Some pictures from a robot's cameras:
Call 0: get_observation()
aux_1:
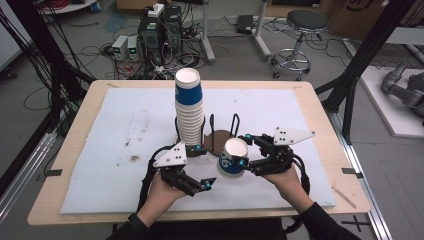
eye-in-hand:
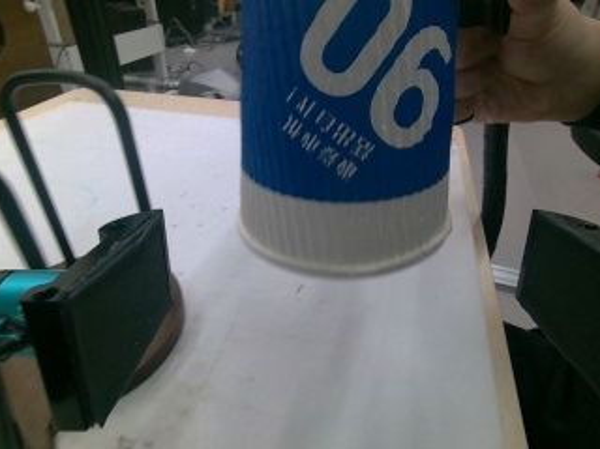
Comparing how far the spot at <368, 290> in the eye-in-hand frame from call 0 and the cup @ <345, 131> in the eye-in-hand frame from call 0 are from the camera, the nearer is the cup @ <345, 131> in the eye-in-hand frame from call 0.
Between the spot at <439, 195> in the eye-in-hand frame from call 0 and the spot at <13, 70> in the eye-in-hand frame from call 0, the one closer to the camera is the spot at <439, 195> in the eye-in-hand frame from call 0.
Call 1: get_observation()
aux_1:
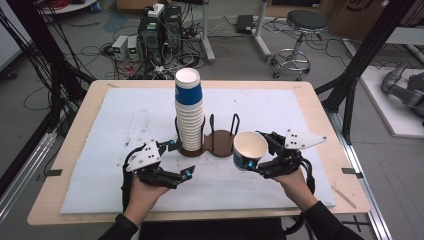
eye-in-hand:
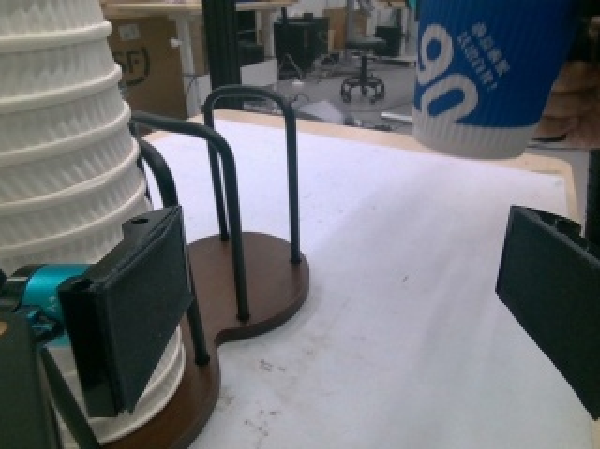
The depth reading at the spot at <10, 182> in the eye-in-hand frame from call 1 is 0.12 m.
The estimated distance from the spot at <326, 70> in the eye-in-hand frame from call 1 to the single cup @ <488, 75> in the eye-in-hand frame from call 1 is 3.82 m.
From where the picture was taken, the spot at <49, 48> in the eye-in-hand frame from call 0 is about 1.90 m away.
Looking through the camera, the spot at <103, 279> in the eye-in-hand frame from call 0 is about 0.07 m away.
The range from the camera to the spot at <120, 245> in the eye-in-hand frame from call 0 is 0.08 m.
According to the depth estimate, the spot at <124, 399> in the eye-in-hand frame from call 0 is 0.20 m from the camera.
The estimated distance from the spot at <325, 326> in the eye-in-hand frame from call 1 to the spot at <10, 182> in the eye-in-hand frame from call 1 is 0.19 m.
